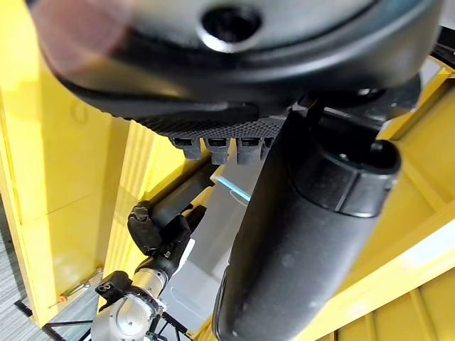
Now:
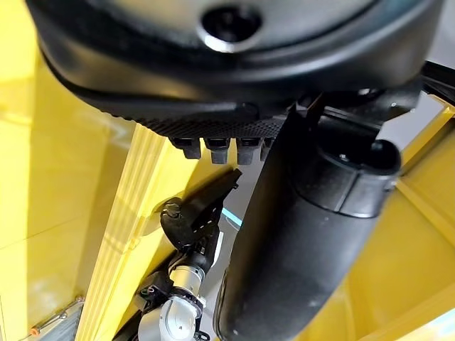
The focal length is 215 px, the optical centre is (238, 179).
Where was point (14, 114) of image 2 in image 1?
[24, 99]
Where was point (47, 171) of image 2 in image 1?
[59, 152]
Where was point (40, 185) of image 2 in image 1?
[54, 165]
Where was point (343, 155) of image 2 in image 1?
on the gripper
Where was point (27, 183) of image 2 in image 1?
[43, 164]
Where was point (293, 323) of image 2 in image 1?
on the gripper
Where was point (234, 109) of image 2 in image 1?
on the gripper
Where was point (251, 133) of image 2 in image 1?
on the gripper
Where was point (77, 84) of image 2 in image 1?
on the gripper
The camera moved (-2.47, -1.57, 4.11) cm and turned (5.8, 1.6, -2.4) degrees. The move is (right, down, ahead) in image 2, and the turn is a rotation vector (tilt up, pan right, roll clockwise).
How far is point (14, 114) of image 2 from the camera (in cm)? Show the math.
In image 1: (24, 99)
Lens distortion: small
Corrected for the turn = (24, 99) rotated by (-5.8, -1.6, 2.4) degrees = (22, 112)
Parallax in x = 22 - 14 = 8 px, too small to triangulate
Estimated depth ≈ 40.5 cm
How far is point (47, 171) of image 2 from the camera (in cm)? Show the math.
In image 1: (59, 152)
Lens distortion: small
Corrected for the turn = (59, 152) rotated by (-5.8, -1.6, 2.4) degrees = (51, 166)
Parallax in y = 166 - 171 = -5 px, too small to triangulate
Estimated depth ≈ 52.2 cm
